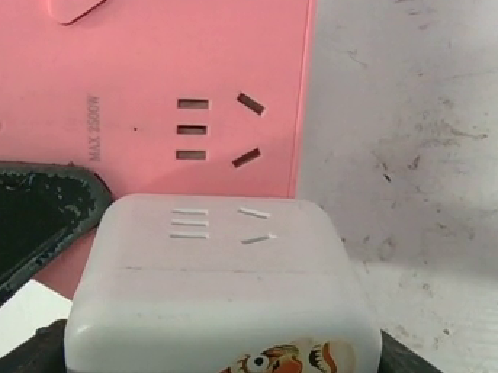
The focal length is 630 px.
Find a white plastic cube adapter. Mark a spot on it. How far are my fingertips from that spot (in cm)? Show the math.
Where the fingertips would meet: at (216, 333), depth ≈ 14.9 cm
White plastic cube adapter: at (222, 344), depth ≈ 10.6 cm
Forward = object depth - fingertip depth = 10.6 - 14.9 = -4.3 cm
Right of the fingertips ≈ 0.2 cm
Down from the fingertips ≈ -0.3 cm
Total distance = √(forward² + right² + down²) = √((-4.3)² + 0.2² + (-0.3)²) = 4.3 cm
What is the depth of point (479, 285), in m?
0.205
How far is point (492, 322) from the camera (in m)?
0.204
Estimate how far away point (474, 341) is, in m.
0.210
